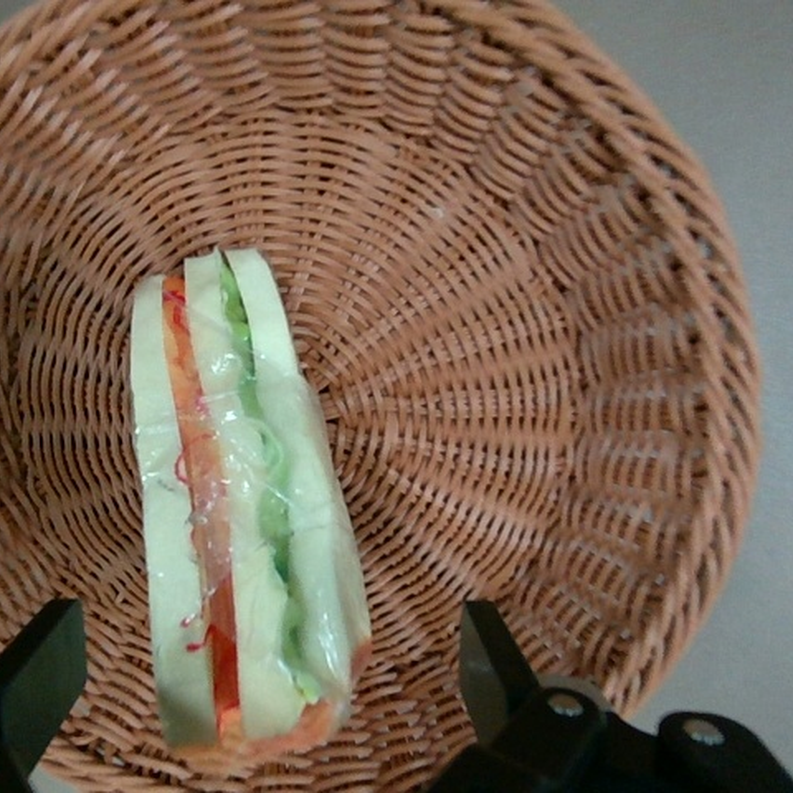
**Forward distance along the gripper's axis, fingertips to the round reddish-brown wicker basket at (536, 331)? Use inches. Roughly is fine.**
3

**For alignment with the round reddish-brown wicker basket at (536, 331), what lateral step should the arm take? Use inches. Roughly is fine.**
right by 3

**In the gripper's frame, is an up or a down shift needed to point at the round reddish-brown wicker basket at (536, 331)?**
up

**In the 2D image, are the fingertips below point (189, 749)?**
no

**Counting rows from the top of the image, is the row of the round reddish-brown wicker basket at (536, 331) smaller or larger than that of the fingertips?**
smaller

